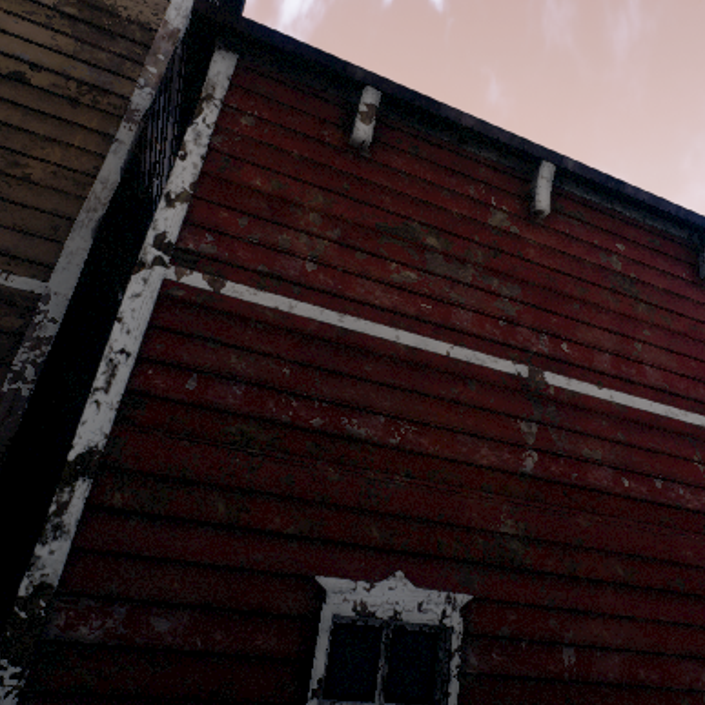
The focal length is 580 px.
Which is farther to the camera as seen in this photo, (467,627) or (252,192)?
(252,192)

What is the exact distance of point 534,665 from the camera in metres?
3.97

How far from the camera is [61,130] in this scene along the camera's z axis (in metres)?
4.92

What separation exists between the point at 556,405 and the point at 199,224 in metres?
3.06

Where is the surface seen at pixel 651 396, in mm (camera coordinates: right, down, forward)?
(2673, 381, 4996)

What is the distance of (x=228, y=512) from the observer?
11.9 feet

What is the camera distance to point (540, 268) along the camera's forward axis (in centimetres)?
501

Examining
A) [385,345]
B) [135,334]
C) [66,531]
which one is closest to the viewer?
[66,531]

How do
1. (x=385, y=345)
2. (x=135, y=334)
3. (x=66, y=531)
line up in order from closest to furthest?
(x=66, y=531) → (x=135, y=334) → (x=385, y=345)

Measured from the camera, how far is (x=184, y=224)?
4.06 m

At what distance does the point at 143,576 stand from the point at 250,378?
1.24m

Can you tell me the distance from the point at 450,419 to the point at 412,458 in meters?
0.42

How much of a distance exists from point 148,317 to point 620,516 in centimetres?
378

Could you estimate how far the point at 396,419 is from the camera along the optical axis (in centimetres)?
416

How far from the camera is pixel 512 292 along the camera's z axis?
15.8 ft

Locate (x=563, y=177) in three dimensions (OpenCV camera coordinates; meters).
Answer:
(2.08, -1.72, 5.40)

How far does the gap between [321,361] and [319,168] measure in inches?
62.3

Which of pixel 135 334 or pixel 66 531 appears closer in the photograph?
pixel 66 531

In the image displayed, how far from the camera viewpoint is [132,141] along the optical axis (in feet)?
16.7

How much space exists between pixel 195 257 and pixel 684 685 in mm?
4668

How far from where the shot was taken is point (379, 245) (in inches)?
178

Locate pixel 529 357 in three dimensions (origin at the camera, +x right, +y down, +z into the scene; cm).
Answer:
(147, 3, 468)

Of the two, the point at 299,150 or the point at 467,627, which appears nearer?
the point at 467,627
